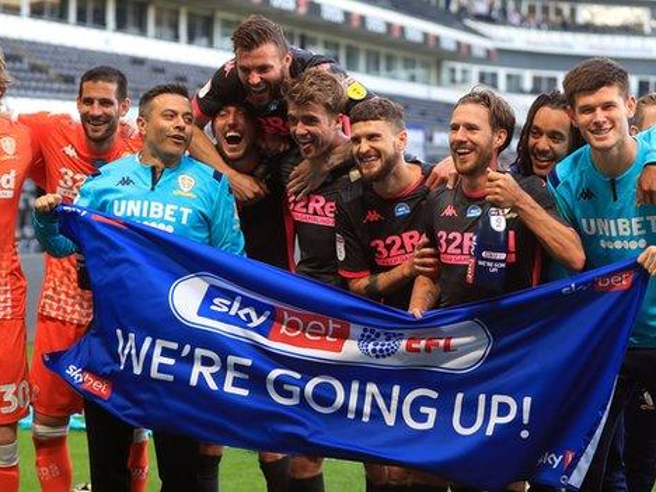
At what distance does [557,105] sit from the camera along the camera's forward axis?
17.7 ft

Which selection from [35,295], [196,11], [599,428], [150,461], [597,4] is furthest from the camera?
[597,4]

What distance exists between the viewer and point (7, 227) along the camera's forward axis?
570cm

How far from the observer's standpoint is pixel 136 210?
5102 mm

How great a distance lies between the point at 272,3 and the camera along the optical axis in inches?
1851

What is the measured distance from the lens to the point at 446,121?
2141 inches

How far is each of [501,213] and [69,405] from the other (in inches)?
91.2

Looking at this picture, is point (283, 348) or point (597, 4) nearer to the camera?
point (283, 348)

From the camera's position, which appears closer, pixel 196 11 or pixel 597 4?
pixel 196 11

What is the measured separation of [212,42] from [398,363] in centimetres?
4279

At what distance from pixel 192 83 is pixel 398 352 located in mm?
35443

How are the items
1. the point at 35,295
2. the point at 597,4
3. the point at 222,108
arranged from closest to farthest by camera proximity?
the point at 222,108, the point at 35,295, the point at 597,4

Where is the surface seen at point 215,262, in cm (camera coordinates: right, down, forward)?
(-45, 7, 493)

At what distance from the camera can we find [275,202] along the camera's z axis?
19.4ft

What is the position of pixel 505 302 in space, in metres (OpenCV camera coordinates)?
(0.67, 0.21, 4.68)

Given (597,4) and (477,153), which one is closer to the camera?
(477,153)

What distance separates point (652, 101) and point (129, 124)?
2.68 metres

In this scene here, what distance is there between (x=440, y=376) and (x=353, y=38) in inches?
2123

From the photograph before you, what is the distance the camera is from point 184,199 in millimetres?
5085

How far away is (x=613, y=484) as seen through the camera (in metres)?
5.50

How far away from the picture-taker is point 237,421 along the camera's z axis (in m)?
4.90

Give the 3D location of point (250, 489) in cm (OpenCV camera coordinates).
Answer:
(-45, 140, 703)

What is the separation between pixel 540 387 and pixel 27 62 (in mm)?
27771
